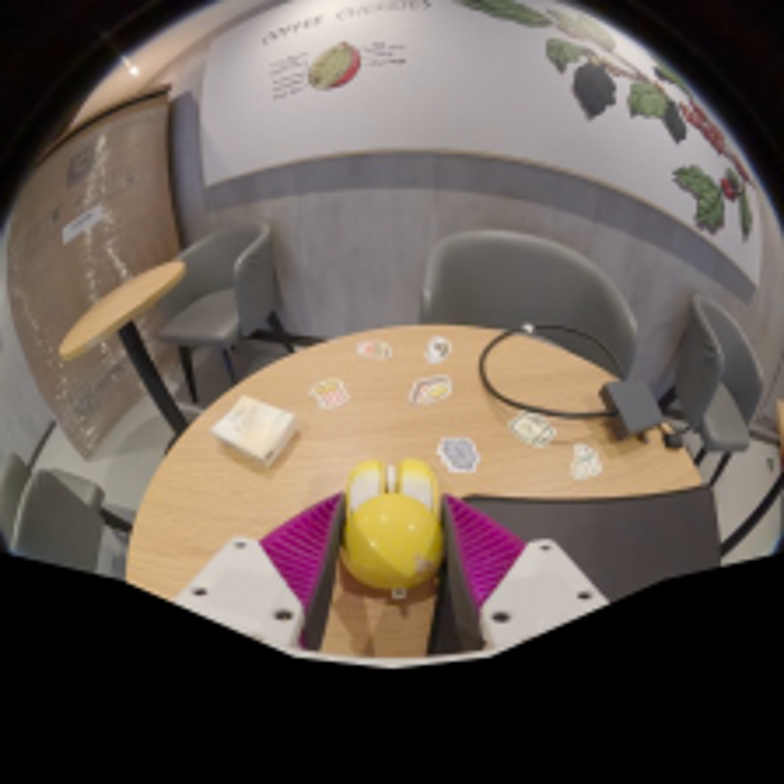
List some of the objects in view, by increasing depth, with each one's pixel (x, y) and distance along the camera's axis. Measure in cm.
1. sticker: [586, 463], 21.9 cm
2. black power adapter: [635, 407], 22.0 cm
3. white small box: [253, 428], 23.6 cm
4. sticker: [456, 453], 23.6 cm
5. sticker: [537, 432], 24.7 cm
6. small wooden table: [379, 393], 28.9 cm
7. sticker: [330, 393], 29.1 cm
8. sticker: [425, 390], 29.1 cm
9. sticker: [439, 348], 34.2 cm
10. sticker: [376, 348], 34.4 cm
11. gray chair: [474, 278], 87.1 cm
12. gray chair: [229, 288], 141.5 cm

